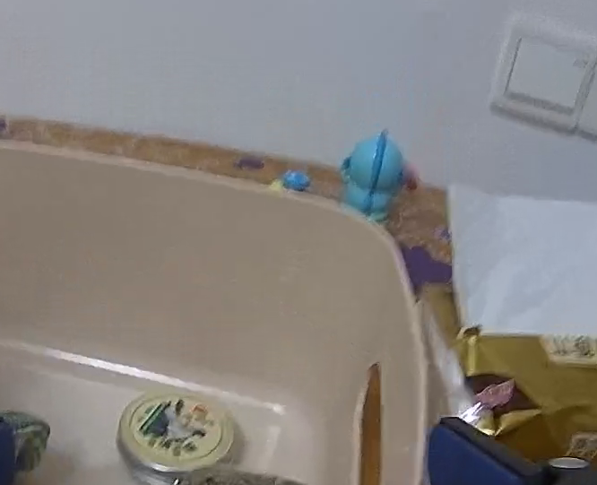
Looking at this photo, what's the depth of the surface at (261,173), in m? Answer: approximately 0.592 meters
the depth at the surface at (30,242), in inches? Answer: approximately 12.4 inches
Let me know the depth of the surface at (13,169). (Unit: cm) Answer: approximately 29.9 centimeters
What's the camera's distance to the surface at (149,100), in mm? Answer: approximately 610 millimeters
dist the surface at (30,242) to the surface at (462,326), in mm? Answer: approximately 218 millimeters
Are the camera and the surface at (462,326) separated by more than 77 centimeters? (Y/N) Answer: N
